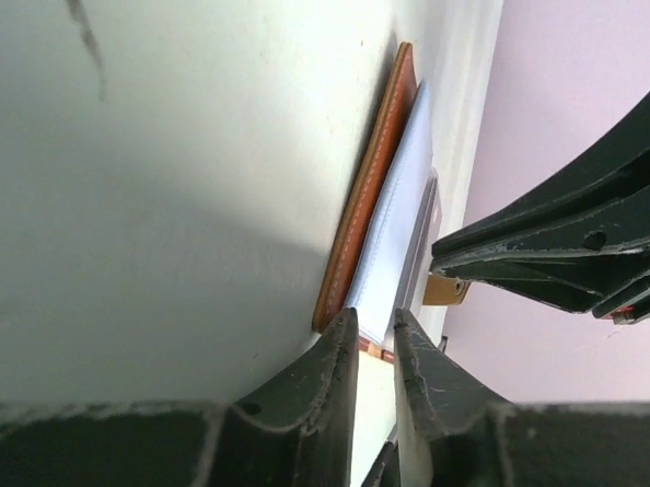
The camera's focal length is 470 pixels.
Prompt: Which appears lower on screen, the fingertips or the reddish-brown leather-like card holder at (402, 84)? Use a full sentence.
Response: In the camera image, the fingertips appear lower than the reddish-brown leather-like card holder at (402, 84).

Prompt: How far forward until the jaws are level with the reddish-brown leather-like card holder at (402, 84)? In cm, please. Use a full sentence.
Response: The along-axis distance from the fingertips to the reddish-brown leather-like card holder at (402, 84) works out to 7.2 cm.

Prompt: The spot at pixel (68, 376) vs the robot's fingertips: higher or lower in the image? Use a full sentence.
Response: In the image, the spot at pixel (68, 376) appears lower than the robot's fingertips.

